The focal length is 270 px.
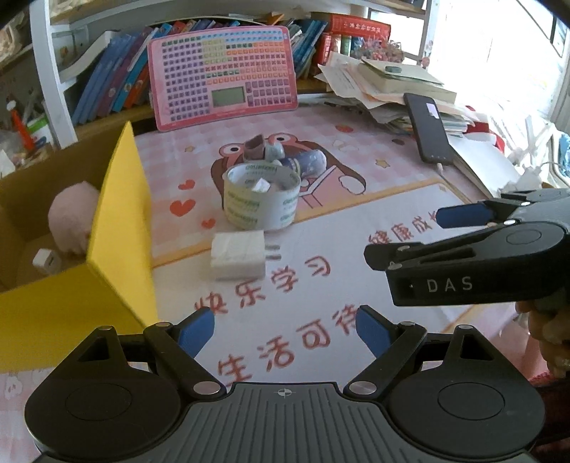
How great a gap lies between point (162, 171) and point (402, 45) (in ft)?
2.52

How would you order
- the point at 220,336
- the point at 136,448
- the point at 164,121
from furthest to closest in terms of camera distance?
the point at 164,121, the point at 220,336, the point at 136,448

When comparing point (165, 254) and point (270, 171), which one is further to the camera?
point (270, 171)

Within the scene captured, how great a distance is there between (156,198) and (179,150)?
0.443ft

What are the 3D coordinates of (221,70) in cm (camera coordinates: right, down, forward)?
(-13.6, -36.8, 45.8)

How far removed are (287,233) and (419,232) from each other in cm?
16.9

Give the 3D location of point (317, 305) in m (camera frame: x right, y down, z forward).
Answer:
(0.029, 0.054, 0.238)

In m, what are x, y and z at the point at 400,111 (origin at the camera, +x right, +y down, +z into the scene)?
(0.234, -0.277, 0.460)

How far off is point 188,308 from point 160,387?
0.595 ft

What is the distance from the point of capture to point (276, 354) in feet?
0.68

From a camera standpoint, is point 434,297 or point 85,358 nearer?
point 85,358

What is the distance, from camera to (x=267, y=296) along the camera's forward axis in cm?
24.1

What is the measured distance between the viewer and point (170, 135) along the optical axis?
0.46m

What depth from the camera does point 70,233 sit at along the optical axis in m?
0.21

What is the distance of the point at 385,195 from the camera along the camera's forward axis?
1.161 ft

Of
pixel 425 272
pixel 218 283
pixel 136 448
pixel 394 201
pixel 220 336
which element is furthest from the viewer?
pixel 394 201

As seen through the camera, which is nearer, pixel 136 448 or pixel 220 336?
pixel 136 448

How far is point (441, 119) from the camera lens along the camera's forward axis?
429mm

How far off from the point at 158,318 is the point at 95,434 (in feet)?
0.65

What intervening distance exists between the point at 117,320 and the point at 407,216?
1.117ft

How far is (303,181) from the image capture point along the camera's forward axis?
363 mm

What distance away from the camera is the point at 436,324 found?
226mm

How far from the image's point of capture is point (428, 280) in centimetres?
9.9
